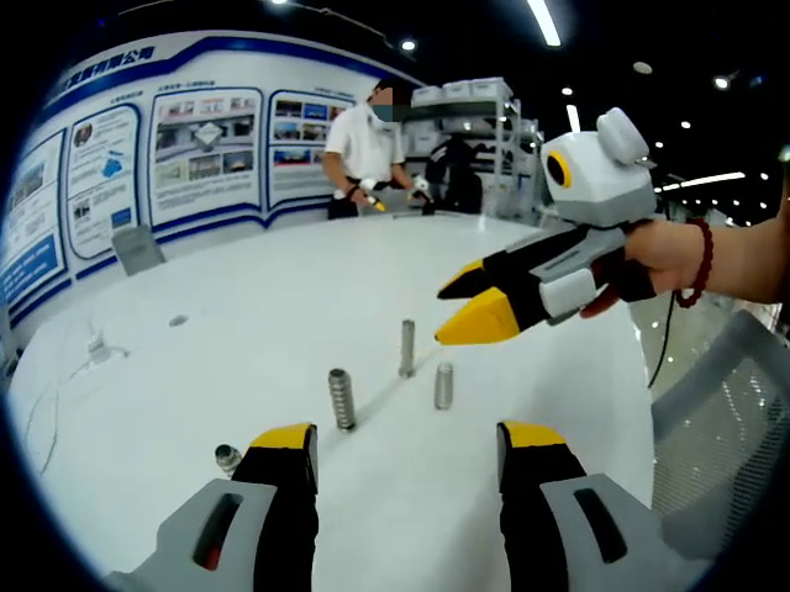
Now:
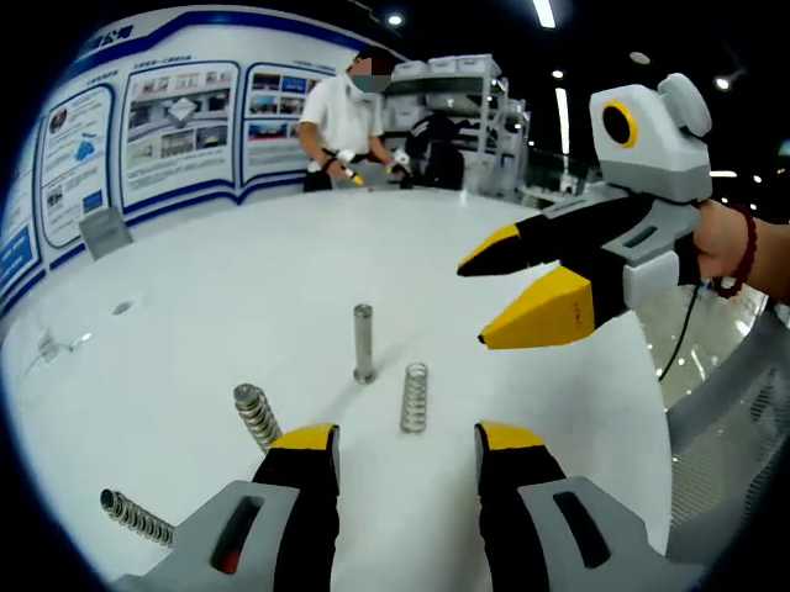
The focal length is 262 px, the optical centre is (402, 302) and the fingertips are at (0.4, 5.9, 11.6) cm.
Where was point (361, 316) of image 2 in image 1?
[407, 328]
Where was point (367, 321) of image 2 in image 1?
[411, 332]
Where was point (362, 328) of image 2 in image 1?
[407, 337]
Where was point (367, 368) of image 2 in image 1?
[409, 366]
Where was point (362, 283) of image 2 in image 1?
[391, 302]
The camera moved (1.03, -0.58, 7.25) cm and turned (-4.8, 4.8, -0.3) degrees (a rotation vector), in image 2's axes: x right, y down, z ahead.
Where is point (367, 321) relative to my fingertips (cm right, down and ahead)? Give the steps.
In image 1: (411, 332)
Lens distortion: small
Without the rotation = (411, 332) rotated by (4.8, -4.8, 0.3) degrees = (389, 310)
Disparity in x = 389 - 367 = 22 px
Pixels from centre = 389 - 402 = -13 px
Depth = (focal length * move right - pixels from centre * move ahead) / disparity = (262 * 1.03 - (-13) * 7.25) / 22 = (269.86 - (-94.25)) / 22 = 364.11 / 22 = 16.6 cm
Right of the camera = (x - centre x) * depth / focal length = (367 - 402) * 16.6 / 262 = -2.2 cm
Down from the camera = (y - centre y) * depth / focal length = (321 - 302) * 16.6 / 262 = 1.2 cm
Offset = (right, down, depth) - fingertips = (-2.2, 1.2, 16.6) - (0.4, 5.9, 11.6) = (-2.6, -4.7, 5.0) cm
Between the fingers? no
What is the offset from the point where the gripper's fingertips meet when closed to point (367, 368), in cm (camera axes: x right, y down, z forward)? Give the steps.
In image 1: (409, 366)
Lens distortion: small
Without the rotation = (409, 366) rotated by (4.8, -4.8, 0.3) degrees = (387, 343)
Disparity in y = 343 - 368 = -25 px
Pixels from centre = 343 - 302 = 41 px
Depth = (focal length * move down - pixels from centre * move ahead) / disparity = (262 * (-0.58) - 41 * 7.25) / (-25) = (-151.96 - 297.25) / (-25) = -449.21 / (-25) = 18.0 cm
Right of the camera ~ -2.5 cm
Down from the camera ~ 4.7 cm
Offset = (right, down, depth) - fingertips = (-2.5, 4.7, 18.0) - (0.4, 5.9, 11.6) = (-2.9, -1.2, 6.4) cm
Between the fingers? no
